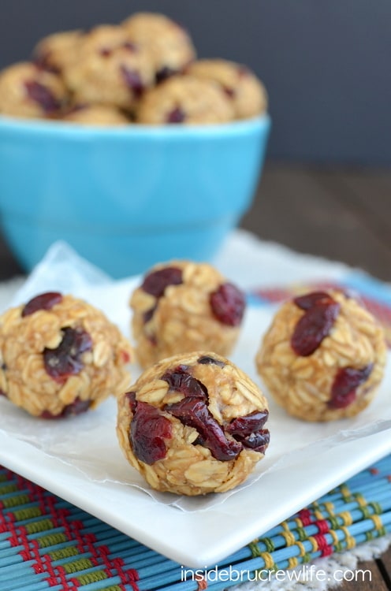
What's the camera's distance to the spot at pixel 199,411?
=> 30.8 cm
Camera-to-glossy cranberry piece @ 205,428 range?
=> 30.7 cm
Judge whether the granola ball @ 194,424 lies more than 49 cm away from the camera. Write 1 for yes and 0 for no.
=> 0
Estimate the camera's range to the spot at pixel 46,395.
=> 34.6 cm
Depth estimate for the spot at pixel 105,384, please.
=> 35.4 cm
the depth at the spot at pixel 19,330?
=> 35.4 cm
